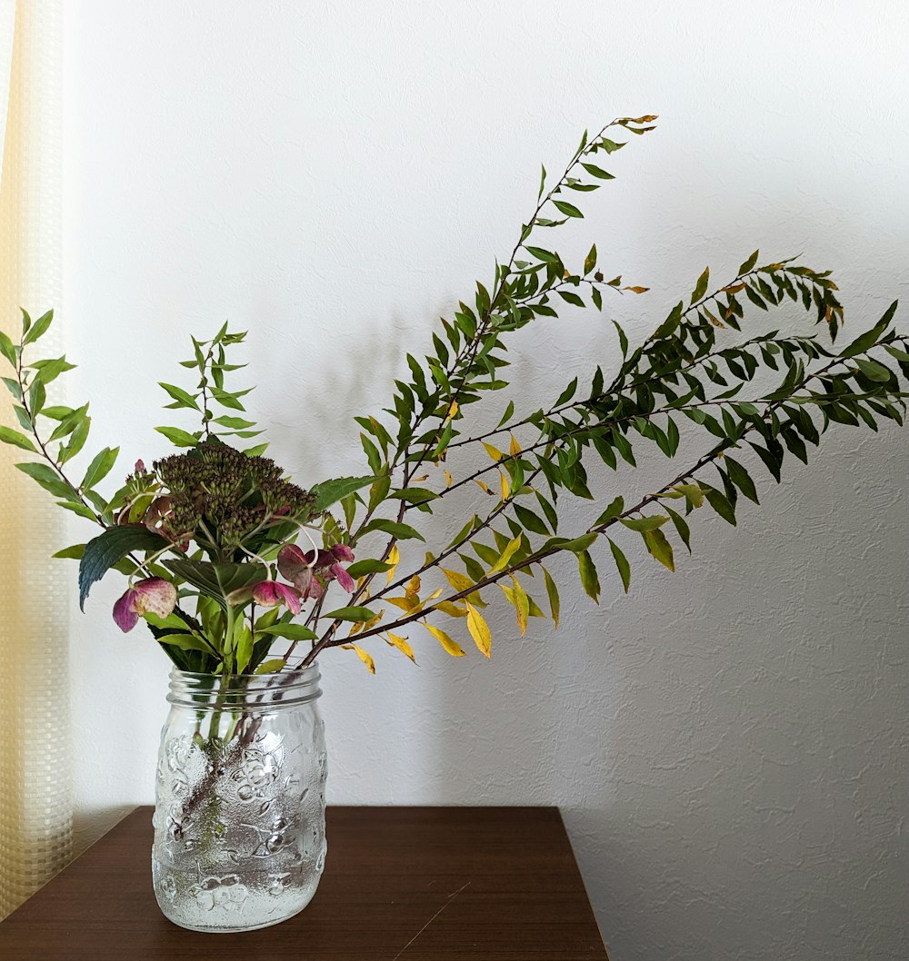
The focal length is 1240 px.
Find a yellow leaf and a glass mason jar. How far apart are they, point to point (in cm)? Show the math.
Yellow leaf: at (518, 602), depth ≈ 60.6 cm
Glass mason jar: at (238, 800), depth ≈ 57.9 cm
Difference across the image ≈ 16.0 cm
Depth difference = 60.6 − 57.9 = 2.7 cm
Total distance = √(difference across the image² + depth difference²) = √(16.0² + 2.7²) = 16.2 cm
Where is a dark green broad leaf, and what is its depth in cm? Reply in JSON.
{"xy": [217, 577], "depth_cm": 53.4}
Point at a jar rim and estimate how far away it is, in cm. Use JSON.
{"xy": [244, 689], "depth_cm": 58.3}
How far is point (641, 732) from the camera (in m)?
0.74
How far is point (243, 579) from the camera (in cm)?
53.6
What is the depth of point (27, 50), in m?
0.73
